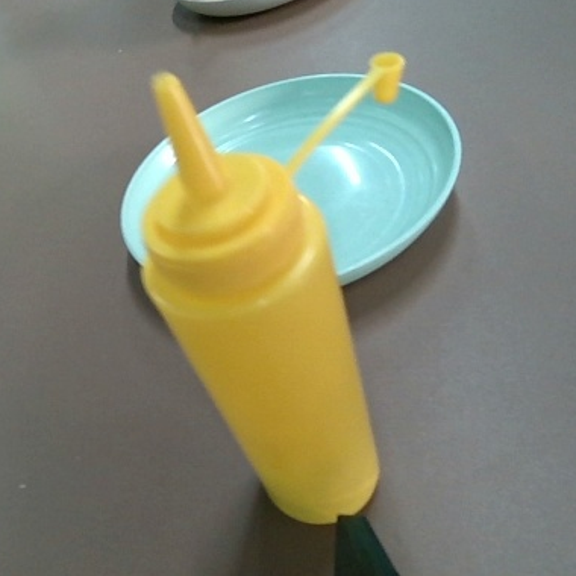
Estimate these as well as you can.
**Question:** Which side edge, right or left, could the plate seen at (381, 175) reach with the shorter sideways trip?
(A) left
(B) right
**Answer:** B

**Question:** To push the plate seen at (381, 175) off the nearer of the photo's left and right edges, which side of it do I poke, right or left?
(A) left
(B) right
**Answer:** A

